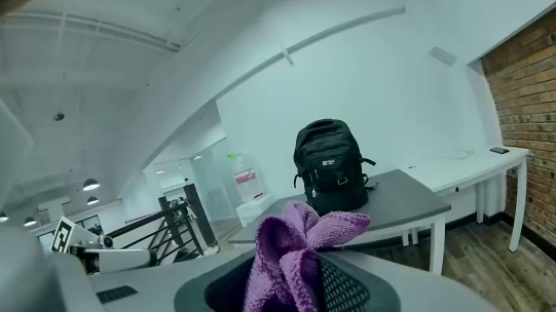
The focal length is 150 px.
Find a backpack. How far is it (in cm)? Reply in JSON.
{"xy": [329, 161], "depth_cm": 71.4}
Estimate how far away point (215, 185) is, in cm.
428.9
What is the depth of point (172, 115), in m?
2.08
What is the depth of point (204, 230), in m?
2.35
